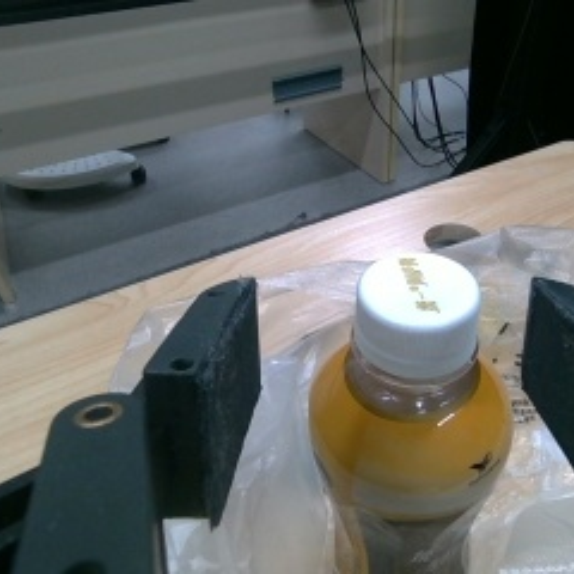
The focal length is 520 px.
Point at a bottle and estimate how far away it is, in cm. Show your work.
Position in the image: (410, 400)
Edge pixels: (383, 259), (426, 519)
Size in the image = √((426 - 383)² + (519 - 259)²) = 264 px
Actual size ≈ 6.8 cm
Depth = focal length · actual size / size in the image = 520 · 6.8 / 264 = 13.4 cm
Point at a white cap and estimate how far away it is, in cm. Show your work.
Position in the image: (419, 297)
Edge pixels: (413, 376), (420, 254)
Size in the image = √((420 - 413)² + (376 - 254)²) = 122 px
Actual size ≈ 3.1 cm
Depth = focal length · actual size / size in the image = 520 · 3.1 / 122 = 13.2 cm
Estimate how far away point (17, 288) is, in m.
1.378
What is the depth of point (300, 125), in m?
2.163
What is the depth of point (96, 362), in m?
0.334
